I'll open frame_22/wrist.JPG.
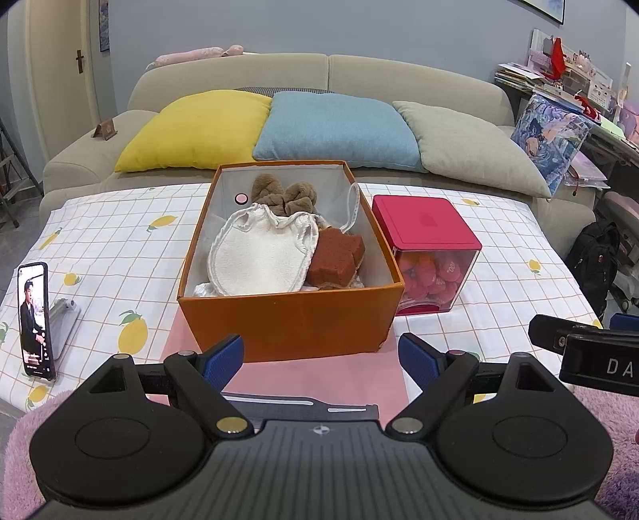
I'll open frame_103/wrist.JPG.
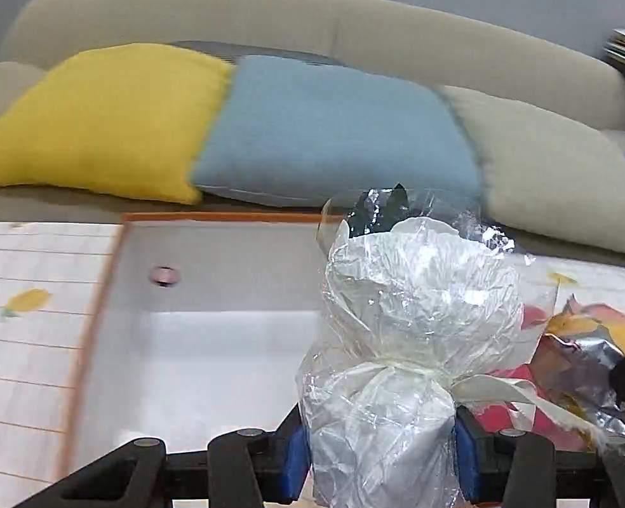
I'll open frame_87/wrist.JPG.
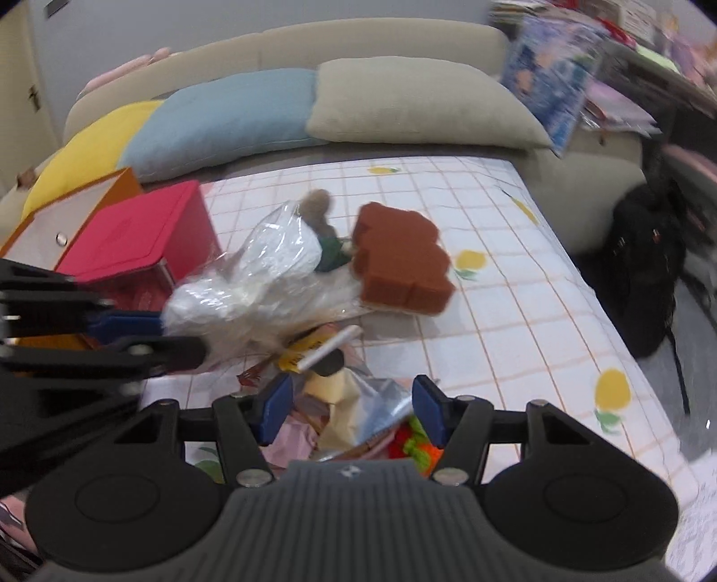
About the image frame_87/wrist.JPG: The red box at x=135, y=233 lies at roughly 20.2 cm from the camera.
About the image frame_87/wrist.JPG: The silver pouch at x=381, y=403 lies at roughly 17.4 cm from the camera.
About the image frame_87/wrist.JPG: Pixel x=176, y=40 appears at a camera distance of 92.4 cm.
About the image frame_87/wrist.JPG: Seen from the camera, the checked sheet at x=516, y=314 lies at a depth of 27.7 cm.
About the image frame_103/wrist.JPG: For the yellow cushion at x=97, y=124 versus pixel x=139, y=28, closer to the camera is the yellow cushion at x=97, y=124.
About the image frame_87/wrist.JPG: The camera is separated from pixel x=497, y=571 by 3.2 cm.
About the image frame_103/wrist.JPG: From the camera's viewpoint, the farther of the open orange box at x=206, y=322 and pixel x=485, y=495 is the open orange box at x=206, y=322.
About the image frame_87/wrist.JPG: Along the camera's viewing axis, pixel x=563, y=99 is 51.4 cm out.
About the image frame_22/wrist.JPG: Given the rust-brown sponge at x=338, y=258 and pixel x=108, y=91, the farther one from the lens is pixel x=108, y=91.
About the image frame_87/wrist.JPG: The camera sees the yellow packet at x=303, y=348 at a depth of 15.5 cm.
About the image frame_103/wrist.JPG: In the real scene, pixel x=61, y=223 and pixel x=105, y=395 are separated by 36.7 cm, point to point.
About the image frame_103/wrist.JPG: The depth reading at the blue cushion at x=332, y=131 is 65.6 cm.
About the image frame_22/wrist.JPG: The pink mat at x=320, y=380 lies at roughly 31.4 cm from the camera.
